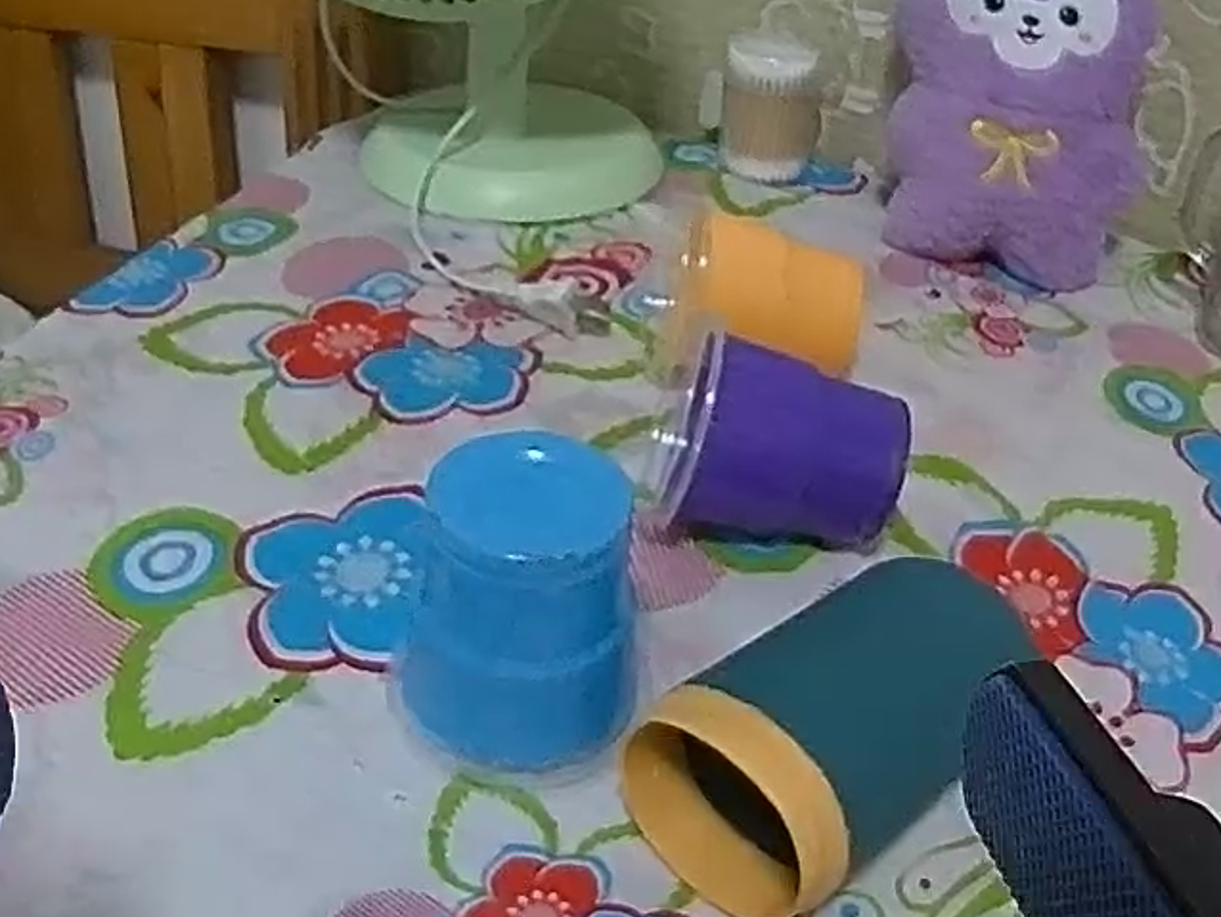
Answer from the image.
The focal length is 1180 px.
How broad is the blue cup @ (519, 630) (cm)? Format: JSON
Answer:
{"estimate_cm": 5.4}
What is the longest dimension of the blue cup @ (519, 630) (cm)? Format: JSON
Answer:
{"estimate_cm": 9.1}
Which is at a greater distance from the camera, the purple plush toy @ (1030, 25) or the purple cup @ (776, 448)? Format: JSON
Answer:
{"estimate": "purple plush toy"}
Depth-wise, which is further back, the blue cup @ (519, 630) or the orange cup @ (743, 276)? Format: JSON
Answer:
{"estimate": "orange cup"}
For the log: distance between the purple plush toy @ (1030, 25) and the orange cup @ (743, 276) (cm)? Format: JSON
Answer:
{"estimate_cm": 23.0}
